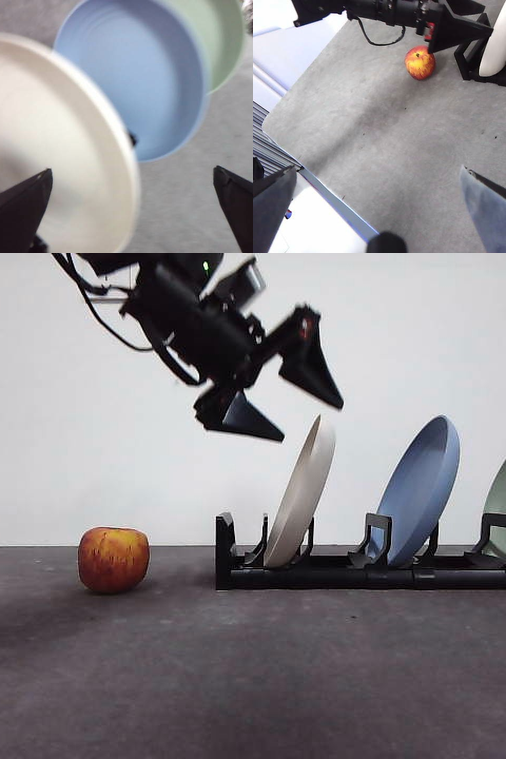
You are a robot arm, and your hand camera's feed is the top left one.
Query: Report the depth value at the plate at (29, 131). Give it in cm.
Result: 22.1 cm
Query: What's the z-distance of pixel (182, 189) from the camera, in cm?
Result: 33.5 cm
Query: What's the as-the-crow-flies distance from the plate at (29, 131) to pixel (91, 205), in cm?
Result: 8.6 cm
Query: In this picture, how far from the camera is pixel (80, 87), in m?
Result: 0.163 m
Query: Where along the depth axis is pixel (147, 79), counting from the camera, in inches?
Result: 11.1 in
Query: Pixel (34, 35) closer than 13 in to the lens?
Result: no
